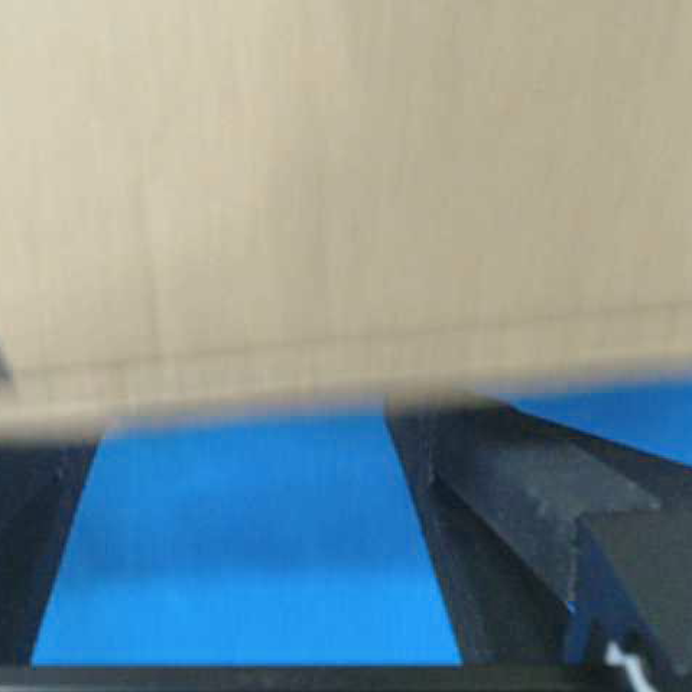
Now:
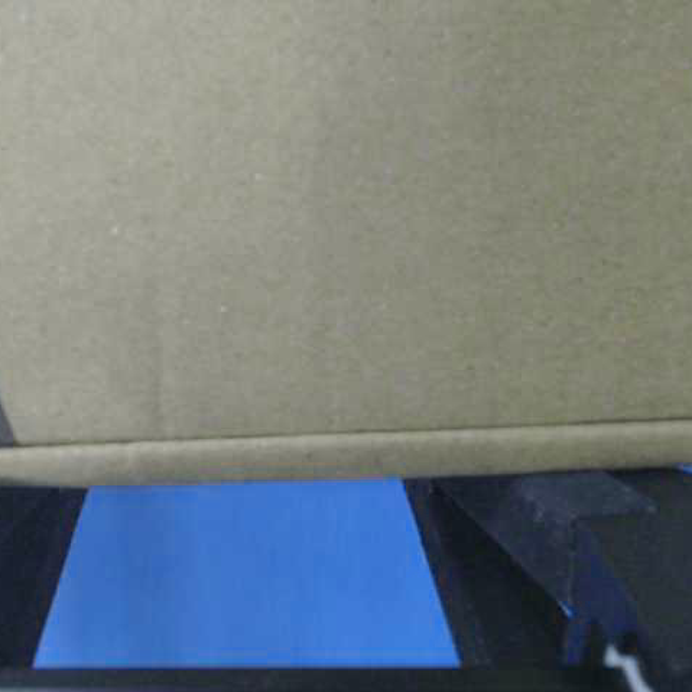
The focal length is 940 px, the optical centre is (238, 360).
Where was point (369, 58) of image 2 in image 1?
out of view
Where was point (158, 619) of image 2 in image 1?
out of view
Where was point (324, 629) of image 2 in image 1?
out of view
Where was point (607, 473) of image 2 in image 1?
moved
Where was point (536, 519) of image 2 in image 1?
on the gripper
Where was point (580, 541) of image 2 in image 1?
on the gripper
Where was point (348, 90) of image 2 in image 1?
out of view
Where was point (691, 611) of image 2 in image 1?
on the gripper
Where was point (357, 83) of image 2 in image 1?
out of view
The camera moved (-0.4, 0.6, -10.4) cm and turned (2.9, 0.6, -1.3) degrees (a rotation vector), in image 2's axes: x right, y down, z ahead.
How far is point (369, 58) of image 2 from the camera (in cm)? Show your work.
Same point in image 1: out of view, so can't triangulate
Estimated depth: about 8.2 cm
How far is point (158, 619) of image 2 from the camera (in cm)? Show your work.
Same point in image 1: out of view, so can't triangulate
Estimated depth: about 30.2 cm
